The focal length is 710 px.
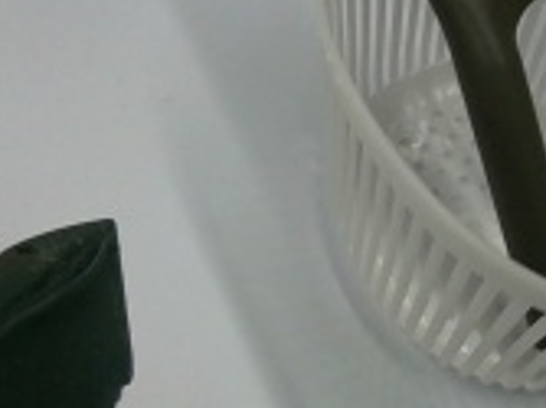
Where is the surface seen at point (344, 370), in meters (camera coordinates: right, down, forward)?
(0.023, 0.052, 0.222)

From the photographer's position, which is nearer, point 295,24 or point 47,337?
point 47,337

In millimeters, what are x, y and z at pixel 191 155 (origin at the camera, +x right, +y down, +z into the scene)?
(-27, -17, 262)

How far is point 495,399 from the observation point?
8.38 inches

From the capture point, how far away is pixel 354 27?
214 mm

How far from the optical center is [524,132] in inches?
6.34

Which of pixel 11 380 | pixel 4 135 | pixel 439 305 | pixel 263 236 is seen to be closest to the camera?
pixel 11 380

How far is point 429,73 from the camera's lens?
256 mm

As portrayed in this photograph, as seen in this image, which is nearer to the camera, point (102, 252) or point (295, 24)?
point (102, 252)

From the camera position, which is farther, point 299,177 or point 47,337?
point 299,177

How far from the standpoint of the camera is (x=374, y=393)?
21.8 centimetres

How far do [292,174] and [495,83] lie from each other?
0.346 feet

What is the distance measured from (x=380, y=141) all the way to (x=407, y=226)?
0.94 inches

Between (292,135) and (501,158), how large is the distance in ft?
0.36

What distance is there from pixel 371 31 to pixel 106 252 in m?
0.16

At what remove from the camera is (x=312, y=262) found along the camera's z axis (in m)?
0.24

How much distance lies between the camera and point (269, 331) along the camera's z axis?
0.23 metres

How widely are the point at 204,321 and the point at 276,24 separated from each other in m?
0.12

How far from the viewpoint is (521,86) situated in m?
0.16

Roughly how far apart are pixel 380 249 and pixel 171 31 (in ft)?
0.48

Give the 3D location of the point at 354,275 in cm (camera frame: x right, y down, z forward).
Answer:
(2.8, 2.4, 23.5)

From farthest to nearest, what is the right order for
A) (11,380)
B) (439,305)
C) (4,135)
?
(4,135)
(439,305)
(11,380)

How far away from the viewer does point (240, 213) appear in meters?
0.25
